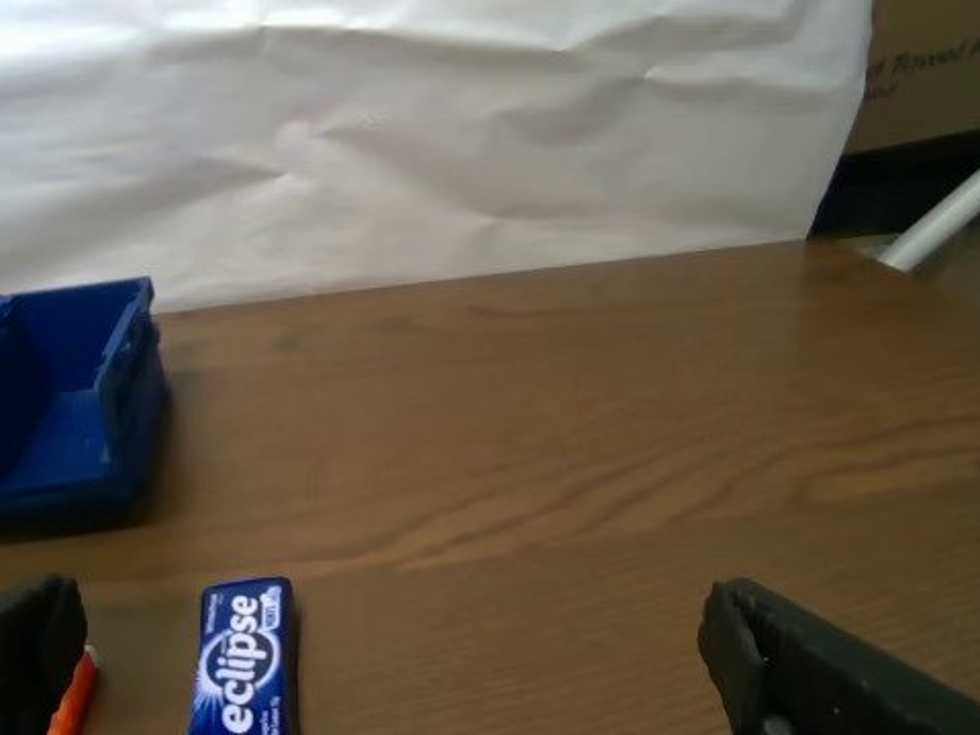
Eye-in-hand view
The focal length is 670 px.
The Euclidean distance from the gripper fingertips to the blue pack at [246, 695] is 18.2 cm.
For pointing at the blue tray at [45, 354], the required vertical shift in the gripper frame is down.
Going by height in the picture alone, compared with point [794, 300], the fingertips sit lower.
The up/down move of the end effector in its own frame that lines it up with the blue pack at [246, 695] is 14.9 cm down.
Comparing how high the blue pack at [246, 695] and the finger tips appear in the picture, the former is lower.
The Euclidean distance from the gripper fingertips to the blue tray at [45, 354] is 44.6 cm.
